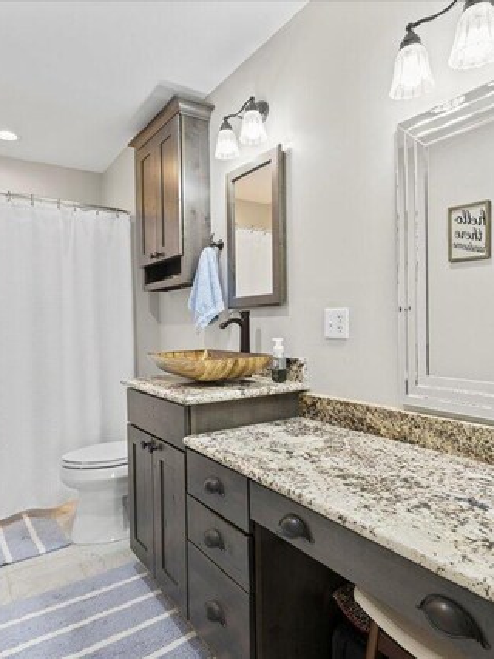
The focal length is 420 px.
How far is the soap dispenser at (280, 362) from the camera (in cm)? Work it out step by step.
Edges: (279, 337), (279, 382)
Actual span ≈ 18.3 cm
Span in pixels = 382 - 337 = 45 px
Depth = focal length · actual span / span in pixels = 420 · 18.3 / 45 = 170.8 cm
